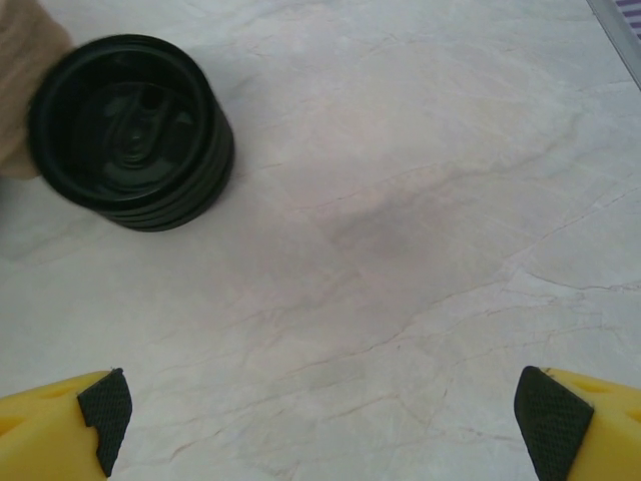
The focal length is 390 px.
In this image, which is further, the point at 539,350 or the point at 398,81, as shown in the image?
the point at 398,81

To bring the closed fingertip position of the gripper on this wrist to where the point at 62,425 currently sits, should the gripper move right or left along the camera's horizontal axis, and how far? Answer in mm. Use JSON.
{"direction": "left", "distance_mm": 48}

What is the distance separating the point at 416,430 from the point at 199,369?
0.11 m

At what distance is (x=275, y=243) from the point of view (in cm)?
22.2

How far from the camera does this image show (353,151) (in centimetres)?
23.9

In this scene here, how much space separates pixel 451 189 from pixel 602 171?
8.9 cm

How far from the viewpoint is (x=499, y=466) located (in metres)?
0.18

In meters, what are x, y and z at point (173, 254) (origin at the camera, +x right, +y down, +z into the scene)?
(-0.080, 0.007, 0.223)

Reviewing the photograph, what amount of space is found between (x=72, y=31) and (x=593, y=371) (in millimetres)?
392

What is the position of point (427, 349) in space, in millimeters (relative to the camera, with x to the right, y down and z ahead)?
(56, 54, 199)

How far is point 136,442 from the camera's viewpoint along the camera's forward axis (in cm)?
19.1

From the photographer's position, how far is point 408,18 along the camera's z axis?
273 millimetres

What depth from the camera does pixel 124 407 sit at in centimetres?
9.2

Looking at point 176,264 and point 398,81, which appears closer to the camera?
point 176,264

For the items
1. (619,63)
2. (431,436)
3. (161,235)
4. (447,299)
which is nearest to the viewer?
(431,436)

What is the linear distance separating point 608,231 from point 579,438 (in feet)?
0.61

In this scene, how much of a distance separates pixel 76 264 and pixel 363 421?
0.18 m

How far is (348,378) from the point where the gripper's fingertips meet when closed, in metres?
0.11

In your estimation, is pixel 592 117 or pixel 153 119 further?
pixel 592 117

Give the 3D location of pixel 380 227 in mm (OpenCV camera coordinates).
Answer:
(36, -8, 222)

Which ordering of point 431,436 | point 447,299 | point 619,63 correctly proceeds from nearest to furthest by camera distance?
point 431,436, point 447,299, point 619,63

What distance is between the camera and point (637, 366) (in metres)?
0.19

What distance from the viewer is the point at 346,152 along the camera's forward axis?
23.9cm

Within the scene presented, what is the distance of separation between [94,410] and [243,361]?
124 mm

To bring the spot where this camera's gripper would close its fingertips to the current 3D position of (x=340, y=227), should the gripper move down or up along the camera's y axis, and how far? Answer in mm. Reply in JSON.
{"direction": "up", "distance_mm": 43}

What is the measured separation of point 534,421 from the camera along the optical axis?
0.09 m

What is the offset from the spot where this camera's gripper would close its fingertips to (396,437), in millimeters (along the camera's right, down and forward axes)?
(37, 58, 93)
